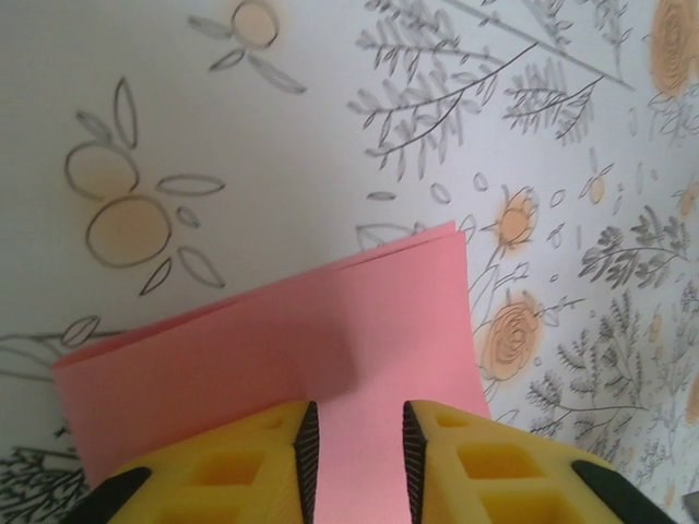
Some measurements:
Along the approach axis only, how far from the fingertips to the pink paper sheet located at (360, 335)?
Around 14mm.
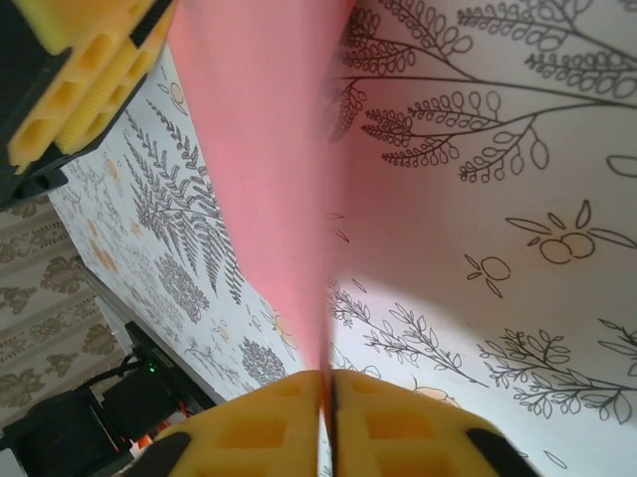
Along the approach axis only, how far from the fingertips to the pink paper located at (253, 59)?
Around 41mm.
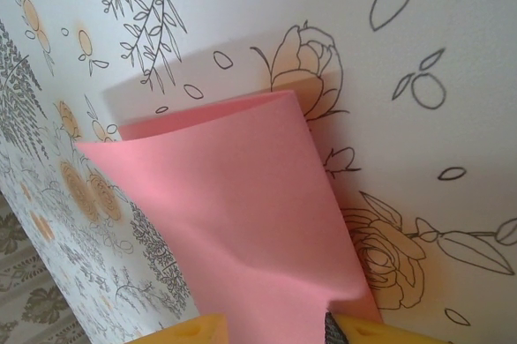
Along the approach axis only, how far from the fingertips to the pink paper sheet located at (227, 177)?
Around 9mm.
